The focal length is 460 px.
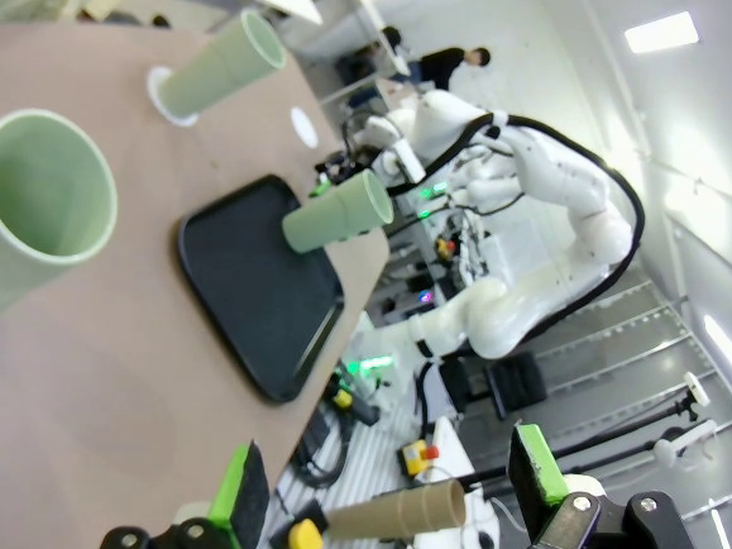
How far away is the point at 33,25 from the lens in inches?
14.07

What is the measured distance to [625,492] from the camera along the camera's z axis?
2.52m

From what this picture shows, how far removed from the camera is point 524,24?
13.648ft

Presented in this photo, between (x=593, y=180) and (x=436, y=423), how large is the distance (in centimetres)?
89.9

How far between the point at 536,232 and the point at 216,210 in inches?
95.93

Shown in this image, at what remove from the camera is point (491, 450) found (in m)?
3.47

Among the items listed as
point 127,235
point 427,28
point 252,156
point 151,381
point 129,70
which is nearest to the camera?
point 151,381

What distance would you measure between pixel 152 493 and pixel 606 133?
4.87 m

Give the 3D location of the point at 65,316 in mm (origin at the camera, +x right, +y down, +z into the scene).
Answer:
(-249, 35, 328)

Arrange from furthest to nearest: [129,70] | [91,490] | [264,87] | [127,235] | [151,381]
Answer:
[264,87] > [129,70] > [127,235] > [151,381] > [91,490]

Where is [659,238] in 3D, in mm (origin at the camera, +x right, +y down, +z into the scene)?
(2729, -339, 3712)

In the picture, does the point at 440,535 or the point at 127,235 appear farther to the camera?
the point at 440,535

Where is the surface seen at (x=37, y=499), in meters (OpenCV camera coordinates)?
(-0.234, 0.160, 0.243)

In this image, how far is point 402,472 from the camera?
113.7cm

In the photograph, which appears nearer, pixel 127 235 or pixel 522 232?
pixel 127 235

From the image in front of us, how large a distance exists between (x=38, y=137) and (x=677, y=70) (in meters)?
3.39

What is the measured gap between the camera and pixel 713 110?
84.60 inches

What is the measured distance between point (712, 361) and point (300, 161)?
3.74 meters

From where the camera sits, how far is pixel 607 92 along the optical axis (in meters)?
3.69

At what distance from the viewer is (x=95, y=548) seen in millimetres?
267

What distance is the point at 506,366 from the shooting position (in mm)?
3950

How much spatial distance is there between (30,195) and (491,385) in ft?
12.83

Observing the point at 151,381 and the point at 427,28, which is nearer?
the point at 151,381
